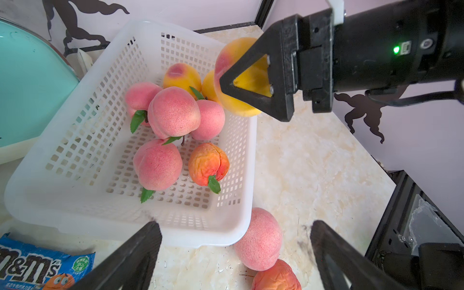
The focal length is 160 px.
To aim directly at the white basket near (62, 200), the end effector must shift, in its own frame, down.
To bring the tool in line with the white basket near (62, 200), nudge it left.
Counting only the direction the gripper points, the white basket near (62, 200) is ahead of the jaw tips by 7.0 cm.
